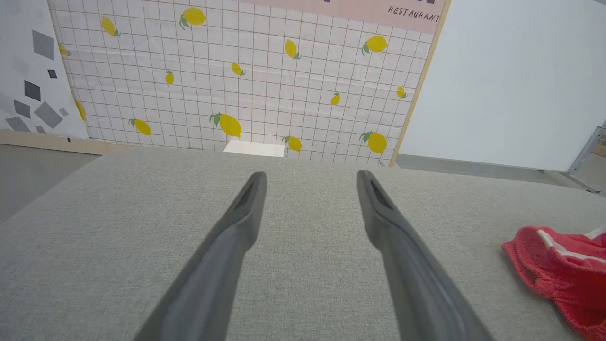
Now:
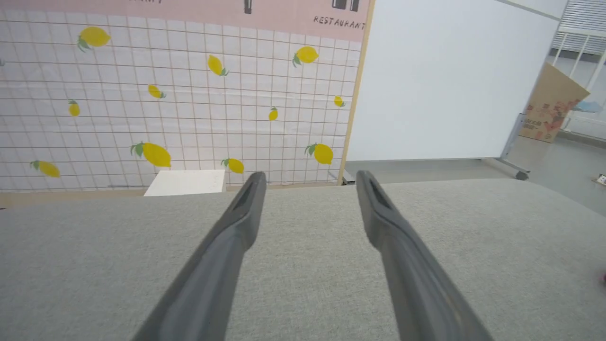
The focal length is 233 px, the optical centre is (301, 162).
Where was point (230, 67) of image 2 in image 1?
[303, 51]
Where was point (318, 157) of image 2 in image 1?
[371, 145]
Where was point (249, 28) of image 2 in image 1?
[326, 15]
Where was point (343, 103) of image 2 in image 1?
[405, 94]
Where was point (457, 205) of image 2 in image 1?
[515, 199]
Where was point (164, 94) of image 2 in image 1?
[243, 72]
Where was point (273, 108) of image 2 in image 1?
[337, 93]
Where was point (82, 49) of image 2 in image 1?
[182, 27]
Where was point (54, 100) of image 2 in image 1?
[155, 69]
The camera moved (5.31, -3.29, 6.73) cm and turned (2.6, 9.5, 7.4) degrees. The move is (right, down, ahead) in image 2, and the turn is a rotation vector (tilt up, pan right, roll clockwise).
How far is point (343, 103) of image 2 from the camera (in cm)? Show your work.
In image 1: (405, 94)
Lens distortion: small
With the camera's turn undone = (405, 94) rotated by (-2.6, -9.5, -7.4) degrees = (352, 99)
Shift in x = 352 - 343 = 9 px, too small to triangulate
Estimated depth: about 84.9 cm
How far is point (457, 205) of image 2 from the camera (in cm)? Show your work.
In image 1: (515, 199)
Lens distortion: too large to triangulate
Estimated depth: about 38.5 cm
